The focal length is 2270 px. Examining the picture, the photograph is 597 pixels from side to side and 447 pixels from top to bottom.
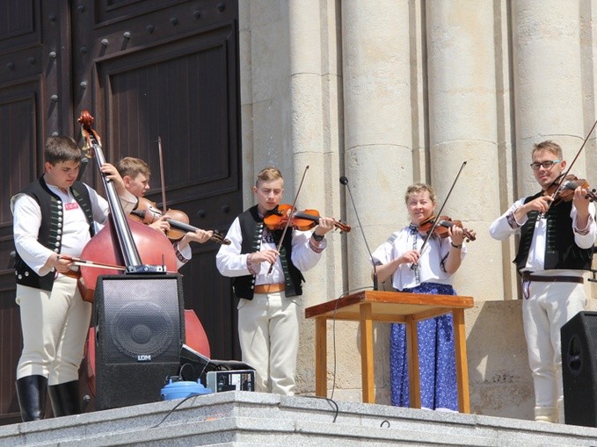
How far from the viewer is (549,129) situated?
476 inches

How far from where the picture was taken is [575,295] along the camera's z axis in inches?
441

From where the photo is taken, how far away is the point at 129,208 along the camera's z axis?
12.0m

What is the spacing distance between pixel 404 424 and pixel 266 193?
3235mm

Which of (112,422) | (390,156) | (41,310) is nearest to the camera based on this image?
(112,422)

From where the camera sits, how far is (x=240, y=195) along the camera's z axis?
13.8 m

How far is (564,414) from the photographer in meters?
10.8

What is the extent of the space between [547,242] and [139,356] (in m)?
2.65

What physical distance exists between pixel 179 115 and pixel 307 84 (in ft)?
6.16

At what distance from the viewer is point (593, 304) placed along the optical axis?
1176cm

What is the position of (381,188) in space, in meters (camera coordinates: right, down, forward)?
(0.45, -0.19, 12.41)

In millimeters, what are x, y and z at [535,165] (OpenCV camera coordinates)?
(1190, -291, 11381)

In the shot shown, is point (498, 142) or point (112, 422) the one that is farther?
point (498, 142)

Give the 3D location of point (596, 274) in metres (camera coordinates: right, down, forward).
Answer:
(1.59, 0.27, 12.08)

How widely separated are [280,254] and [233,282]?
33 cm

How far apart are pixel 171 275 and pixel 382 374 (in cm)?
240

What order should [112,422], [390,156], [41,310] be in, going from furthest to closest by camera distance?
[390,156] → [41,310] → [112,422]

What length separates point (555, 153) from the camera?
11.3 metres

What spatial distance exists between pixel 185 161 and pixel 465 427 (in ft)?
19.1

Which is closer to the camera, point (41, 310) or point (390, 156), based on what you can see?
point (41, 310)

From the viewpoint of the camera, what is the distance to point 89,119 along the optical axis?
37.3 ft

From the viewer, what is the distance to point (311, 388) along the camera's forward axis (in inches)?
483
